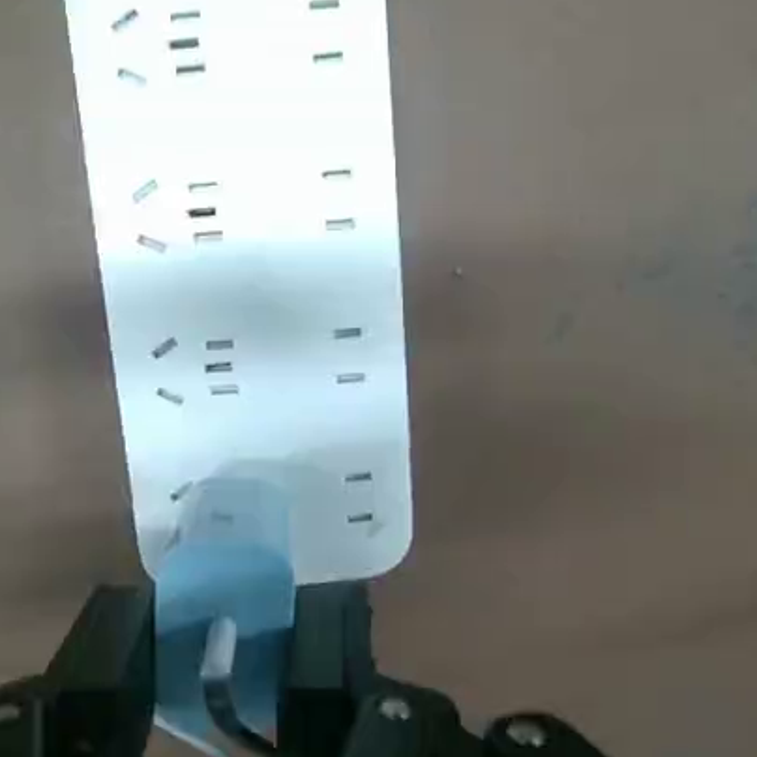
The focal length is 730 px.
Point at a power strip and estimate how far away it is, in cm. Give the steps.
Position in the image: (248, 220)
Edges: (100, 266), (400, 248)
Size in pixels = sqrt((400 - 100)^2 + (266 - 248)^2) = 301 px
Real size ≈ 7.9 cm
Distance from the camera = focal length * real size / size in pixels = 730 * 7.9 / 301 = 19.2 cm
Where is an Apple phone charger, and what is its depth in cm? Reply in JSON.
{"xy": [225, 557], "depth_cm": 13.2}
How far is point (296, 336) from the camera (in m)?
0.196
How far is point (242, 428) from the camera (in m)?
0.201
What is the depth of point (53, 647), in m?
0.240
